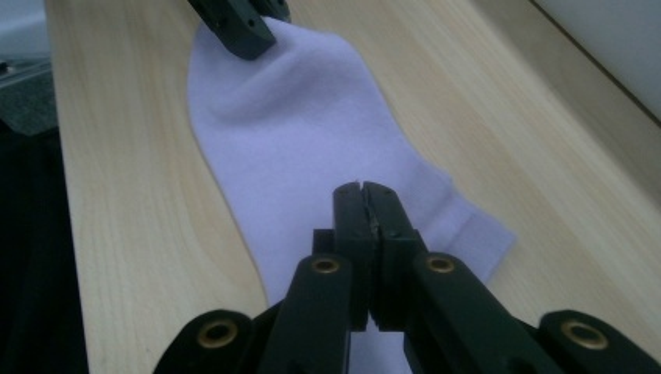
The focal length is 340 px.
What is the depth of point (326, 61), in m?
0.157
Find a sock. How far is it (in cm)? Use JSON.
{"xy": [304, 123], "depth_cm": 16.3}
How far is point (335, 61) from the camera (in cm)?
15.8
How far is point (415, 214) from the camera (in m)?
0.142
